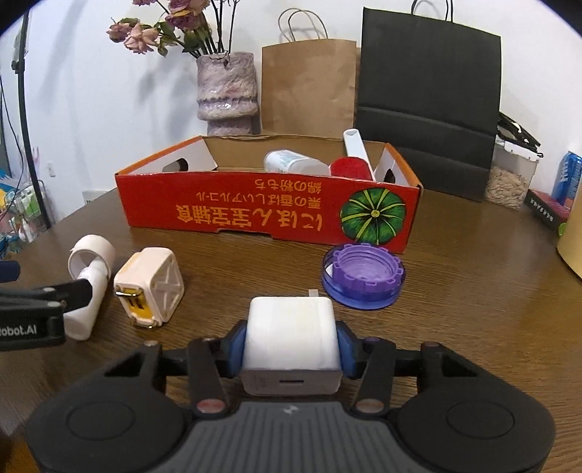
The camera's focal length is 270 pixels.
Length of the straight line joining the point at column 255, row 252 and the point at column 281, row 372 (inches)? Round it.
Straight line: 6 inches.
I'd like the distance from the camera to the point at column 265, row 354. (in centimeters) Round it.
It's 11 centimeters away.
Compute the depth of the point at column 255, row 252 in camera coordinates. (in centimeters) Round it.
Around 25 centimeters.
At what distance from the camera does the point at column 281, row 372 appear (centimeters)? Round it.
That's 11 centimeters.
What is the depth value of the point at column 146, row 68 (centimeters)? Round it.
The camera is 56 centimeters from the point at column 146, row 68.
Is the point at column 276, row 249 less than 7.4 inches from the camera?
No.
